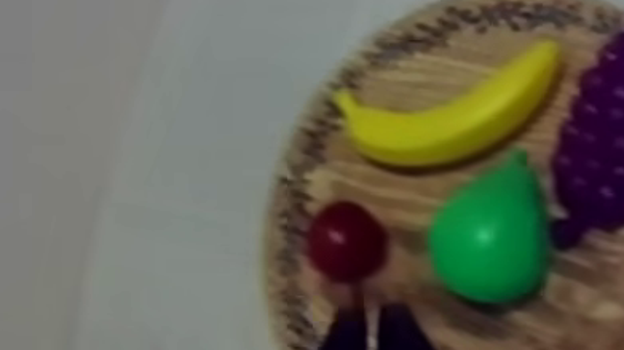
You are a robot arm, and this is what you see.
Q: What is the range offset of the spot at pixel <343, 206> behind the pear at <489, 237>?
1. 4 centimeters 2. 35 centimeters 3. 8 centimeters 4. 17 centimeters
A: 3
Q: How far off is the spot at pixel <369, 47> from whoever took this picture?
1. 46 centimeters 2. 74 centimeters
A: 1
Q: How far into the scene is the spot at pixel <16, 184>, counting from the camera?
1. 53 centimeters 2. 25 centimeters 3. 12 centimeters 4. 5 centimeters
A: 1
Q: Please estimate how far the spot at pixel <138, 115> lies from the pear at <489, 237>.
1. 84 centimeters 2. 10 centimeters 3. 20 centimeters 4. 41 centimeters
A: 4
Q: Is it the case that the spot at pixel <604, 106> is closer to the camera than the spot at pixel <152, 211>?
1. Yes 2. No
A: 1
